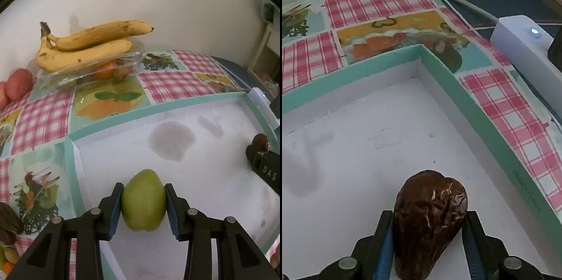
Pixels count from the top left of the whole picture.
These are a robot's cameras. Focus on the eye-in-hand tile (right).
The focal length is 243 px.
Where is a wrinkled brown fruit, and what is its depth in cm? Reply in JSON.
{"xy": [428, 224], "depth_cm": 10.1}
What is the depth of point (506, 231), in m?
0.132
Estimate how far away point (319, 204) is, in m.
0.129
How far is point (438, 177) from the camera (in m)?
0.111
